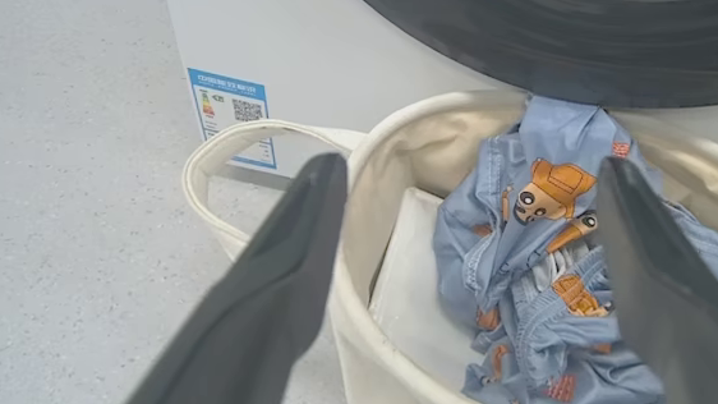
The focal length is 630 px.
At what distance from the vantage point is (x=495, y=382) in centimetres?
39.4

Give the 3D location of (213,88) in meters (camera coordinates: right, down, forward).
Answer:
(-0.125, -0.100, 0.579)

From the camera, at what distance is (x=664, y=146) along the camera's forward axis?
1.432 ft

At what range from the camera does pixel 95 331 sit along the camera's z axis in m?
0.598

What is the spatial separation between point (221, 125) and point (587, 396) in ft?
1.333

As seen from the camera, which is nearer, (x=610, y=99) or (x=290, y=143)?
(x=610, y=99)

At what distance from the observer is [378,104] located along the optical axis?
523 mm

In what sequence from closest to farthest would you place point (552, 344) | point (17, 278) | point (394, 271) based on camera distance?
point (552, 344) < point (394, 271) < point (17, 278)

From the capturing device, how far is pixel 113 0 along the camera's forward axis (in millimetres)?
890

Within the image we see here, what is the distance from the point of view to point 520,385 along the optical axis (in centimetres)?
36.5

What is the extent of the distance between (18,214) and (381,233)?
15.64 inches

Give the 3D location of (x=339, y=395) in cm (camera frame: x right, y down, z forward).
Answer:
(-1.2, 15.2, 54.1)

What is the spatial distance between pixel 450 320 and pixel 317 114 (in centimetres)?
21.8

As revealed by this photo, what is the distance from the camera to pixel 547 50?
380 millimetres

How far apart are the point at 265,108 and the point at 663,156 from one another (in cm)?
34.1

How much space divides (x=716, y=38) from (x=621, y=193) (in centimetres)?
32.8

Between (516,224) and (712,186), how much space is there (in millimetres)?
164

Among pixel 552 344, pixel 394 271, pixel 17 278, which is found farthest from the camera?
pixel 17 278

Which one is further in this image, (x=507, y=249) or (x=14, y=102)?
(x=14, y=102)

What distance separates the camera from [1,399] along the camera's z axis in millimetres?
567

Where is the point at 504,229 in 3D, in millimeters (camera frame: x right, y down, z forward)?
(91, 19, 395)

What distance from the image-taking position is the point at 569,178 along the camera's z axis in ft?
1.211

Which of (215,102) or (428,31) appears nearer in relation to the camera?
(428,31)
